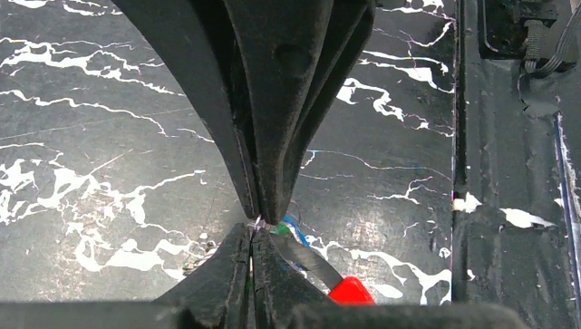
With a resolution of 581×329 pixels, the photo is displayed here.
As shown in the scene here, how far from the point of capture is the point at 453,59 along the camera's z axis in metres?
0.312

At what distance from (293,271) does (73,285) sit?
169 mm

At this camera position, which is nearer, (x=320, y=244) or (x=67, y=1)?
(x=320, y=244)

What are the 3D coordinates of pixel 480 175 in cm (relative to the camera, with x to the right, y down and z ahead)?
(12.4, 0.8, 26.7)

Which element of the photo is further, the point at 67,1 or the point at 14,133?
the point at 67,1

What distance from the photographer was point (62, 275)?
0.679 ft

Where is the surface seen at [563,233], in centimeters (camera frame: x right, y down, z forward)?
(16.7, 4.3, 25.2)

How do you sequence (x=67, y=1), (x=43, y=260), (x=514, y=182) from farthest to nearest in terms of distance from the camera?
1. (x=67, y=1)
2. (x=514, y=182)
3. (x=43, y=260)

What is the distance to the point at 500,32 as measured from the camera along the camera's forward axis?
1.058 ft

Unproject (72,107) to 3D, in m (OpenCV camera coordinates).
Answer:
(-0.152, -0.040, 0.262)

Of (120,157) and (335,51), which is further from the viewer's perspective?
(120,157)

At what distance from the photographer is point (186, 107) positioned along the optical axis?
10.63 inches

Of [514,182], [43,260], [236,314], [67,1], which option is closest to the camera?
[236,314]

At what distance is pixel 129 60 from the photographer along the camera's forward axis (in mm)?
286

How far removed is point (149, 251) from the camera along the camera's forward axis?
0.219m

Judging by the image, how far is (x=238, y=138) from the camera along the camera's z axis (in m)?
0.110

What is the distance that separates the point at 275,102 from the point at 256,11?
0.027 m

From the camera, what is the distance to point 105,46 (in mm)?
290

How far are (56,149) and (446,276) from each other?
0.835 feet

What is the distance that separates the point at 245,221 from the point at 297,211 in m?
0.033

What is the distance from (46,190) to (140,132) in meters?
0.068

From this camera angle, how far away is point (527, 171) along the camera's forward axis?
272mm

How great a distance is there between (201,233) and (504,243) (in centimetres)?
18.3
